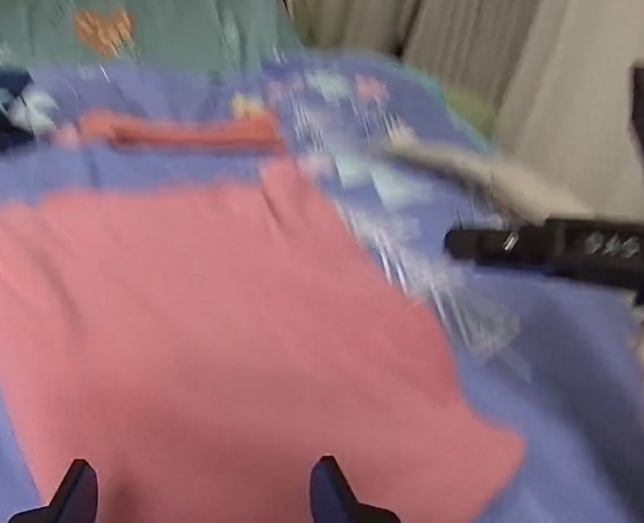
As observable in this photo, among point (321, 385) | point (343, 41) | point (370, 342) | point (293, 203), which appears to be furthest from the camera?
point (343, 41)

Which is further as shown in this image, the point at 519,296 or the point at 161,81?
the point at 161,81

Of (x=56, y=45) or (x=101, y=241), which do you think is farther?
(x=56, y=45)

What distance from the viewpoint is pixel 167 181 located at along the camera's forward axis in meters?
0.361

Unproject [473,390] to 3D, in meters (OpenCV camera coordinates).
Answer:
(0.092, 0.071, 0.263)

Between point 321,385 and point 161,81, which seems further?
point 161,81

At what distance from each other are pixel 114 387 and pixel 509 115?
1.216 metres

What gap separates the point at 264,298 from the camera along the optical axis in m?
0.241

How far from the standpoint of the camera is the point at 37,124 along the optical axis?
1.716 feet

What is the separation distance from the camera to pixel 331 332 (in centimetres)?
23.3

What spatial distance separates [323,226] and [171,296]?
0.446ft

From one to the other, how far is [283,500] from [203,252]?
6.15 inches

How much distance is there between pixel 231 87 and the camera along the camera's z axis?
892 millimetres

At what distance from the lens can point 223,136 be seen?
472 millimetres

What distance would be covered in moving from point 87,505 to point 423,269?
305mm

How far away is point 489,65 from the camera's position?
1.170 m

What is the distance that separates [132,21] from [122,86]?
1.332 ft

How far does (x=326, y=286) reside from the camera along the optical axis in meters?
0.264

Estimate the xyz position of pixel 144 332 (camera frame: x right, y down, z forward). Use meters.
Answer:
(-0.076, 0.030, 0.192)

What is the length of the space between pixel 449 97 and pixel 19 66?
973mm

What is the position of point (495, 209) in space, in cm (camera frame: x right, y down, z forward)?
(18.6, -6.0, 48.0)

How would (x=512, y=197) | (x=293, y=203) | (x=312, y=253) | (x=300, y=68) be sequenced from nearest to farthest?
(x=312, y=253), (x=293, y=203), (x=512, y=197), (x=300, y=68)

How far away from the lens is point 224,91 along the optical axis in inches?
33.57
